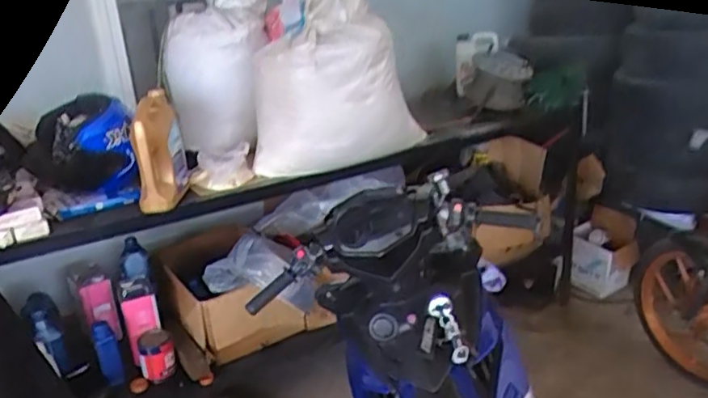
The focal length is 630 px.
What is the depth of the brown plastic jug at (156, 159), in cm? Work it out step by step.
Endpoints: (151, 89), (167, 211)
Real span ≈ 33.5 cm
Span in pixels = √((167 − 151)² + (211 − 89)²) = 123 px
Depth = focal length × real span / span in pixels = 630 × 33.5 / 123 = 171.6 cm
